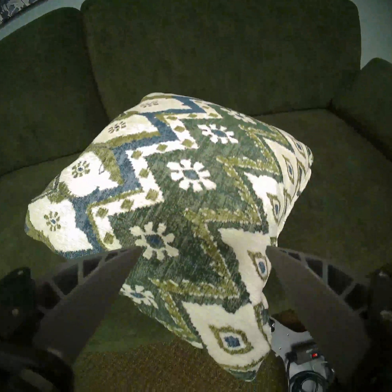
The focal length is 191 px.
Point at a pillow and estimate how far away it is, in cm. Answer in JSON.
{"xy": [182, 205], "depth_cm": 20.8}
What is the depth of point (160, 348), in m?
0.703
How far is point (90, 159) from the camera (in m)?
0.258
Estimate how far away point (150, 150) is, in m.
0.242
